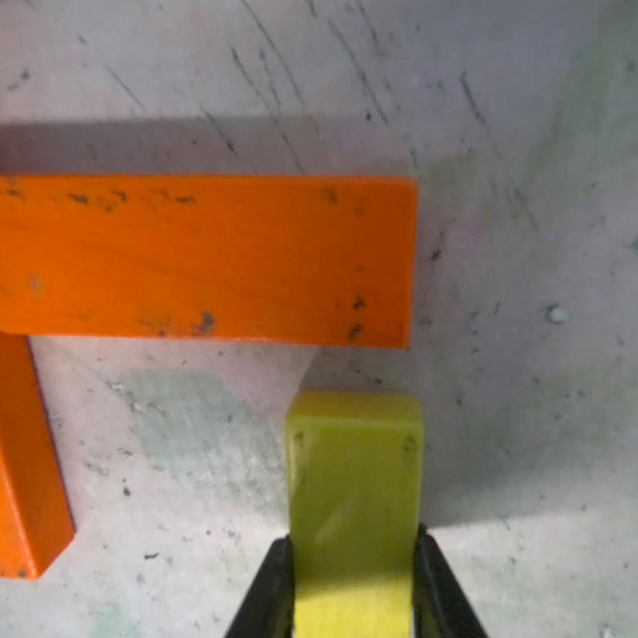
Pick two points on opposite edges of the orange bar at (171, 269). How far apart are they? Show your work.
True size ≈ 2.9 cm
Opposite edges: (169, 338), (175, 176)
Size in the image = √((175 − 169)² + (338 − 176)²) = 162 px
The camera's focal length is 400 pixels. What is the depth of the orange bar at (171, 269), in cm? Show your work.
Distance from the camera = focal length × true size / size in the image = 400 × 2.9 / 162 = 7.2 cm
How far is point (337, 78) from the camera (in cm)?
7.7
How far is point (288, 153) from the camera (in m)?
0.08
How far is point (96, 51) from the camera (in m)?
0.08
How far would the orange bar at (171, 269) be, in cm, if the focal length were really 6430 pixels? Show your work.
Distance from the camera = focal length × true size / size in the image = 6430 × 2.9 / 162 = 115.1 cm
